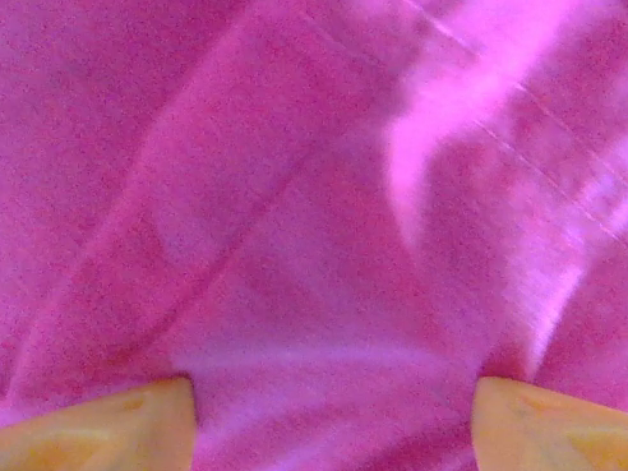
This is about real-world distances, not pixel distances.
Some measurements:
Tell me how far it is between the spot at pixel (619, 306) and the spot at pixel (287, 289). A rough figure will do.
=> Roughly 0.06 meters
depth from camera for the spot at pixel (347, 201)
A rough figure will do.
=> Roughly 0.08 meters
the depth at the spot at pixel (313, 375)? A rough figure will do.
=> Roughly 0.09 meters
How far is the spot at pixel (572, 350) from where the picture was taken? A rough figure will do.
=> Roughly 0.09 meters
